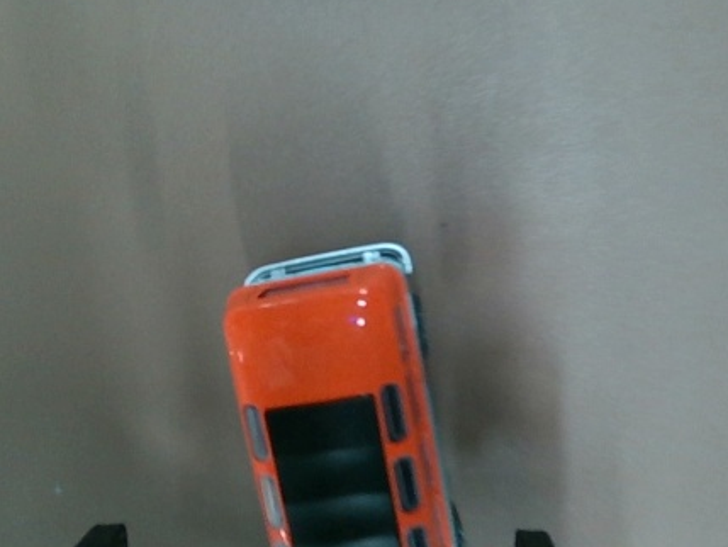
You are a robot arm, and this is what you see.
### depth of pixel <513, 165>
That's 200 millimeters.

### Does pixel <627, 148> lie beyond 400 millimeters of the camera? True or false?
false

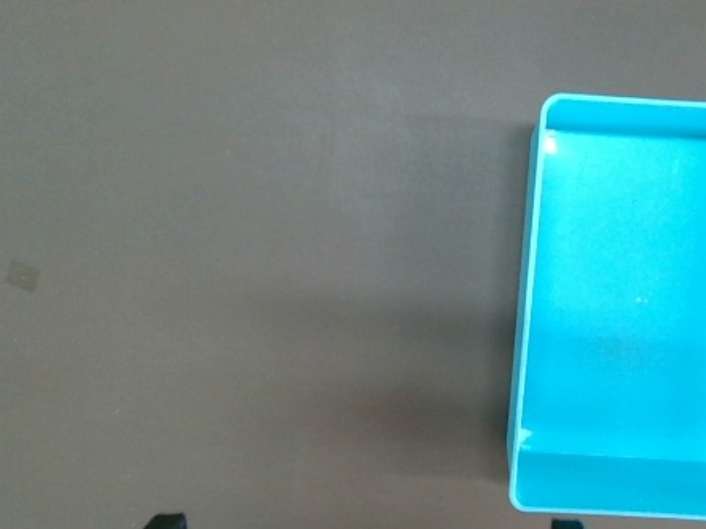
### depth of pixel <99, 485>
That's 618 millimeters.

### Does pixel <376, 150> lie beyond 700 millimeters of the camera? True or false?
false

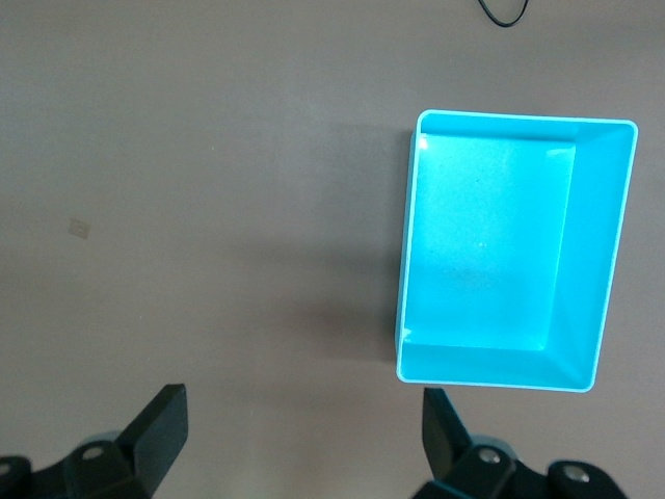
### depth of pixel <62, 330>
That's 597 millimeters.

### Does pixel <319, 71> lie beyond 300 millimeters of the camera? True or false?
true

